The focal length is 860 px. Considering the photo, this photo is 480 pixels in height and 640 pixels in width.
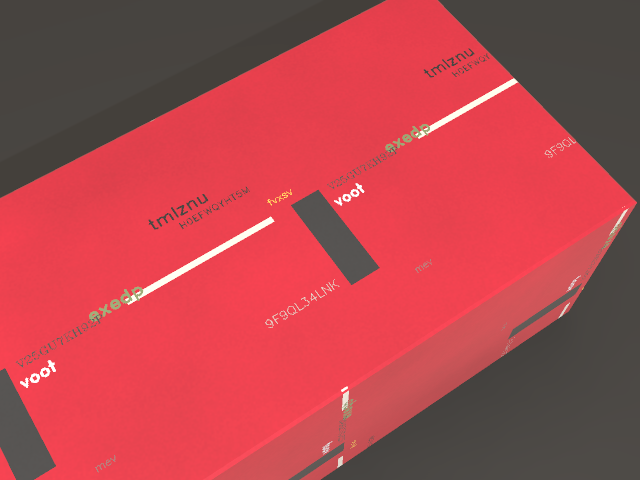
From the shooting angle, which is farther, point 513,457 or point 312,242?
point 513,457

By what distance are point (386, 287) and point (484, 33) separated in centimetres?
16.1

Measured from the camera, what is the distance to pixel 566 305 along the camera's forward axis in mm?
261

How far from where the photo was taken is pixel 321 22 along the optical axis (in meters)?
0.329

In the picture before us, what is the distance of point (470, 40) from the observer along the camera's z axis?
9.28 inches

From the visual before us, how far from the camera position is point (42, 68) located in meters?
0.318

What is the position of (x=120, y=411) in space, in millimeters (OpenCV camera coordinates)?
(-43, 37, 186)

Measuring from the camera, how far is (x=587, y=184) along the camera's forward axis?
0.701 ft

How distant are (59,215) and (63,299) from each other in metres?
0.023

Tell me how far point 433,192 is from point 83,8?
0.610 ft

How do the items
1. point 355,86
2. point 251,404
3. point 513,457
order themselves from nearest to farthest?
point 251,404, point 355,86, point 513,457

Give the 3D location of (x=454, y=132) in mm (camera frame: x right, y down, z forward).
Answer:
(35, -28, 221)

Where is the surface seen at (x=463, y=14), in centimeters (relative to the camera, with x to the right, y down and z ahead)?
(5.5, -8.7, 33.1)

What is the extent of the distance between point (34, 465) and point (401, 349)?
8.2 cm

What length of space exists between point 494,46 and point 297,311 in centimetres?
16.9

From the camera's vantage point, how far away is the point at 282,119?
0.223 metres

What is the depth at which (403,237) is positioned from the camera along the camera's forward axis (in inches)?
8.13

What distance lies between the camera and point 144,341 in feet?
0.635

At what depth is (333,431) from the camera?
210 millimetres

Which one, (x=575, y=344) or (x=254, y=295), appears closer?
(x=254, y=295)

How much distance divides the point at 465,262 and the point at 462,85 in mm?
53

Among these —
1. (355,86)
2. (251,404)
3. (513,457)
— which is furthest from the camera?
(513,457)
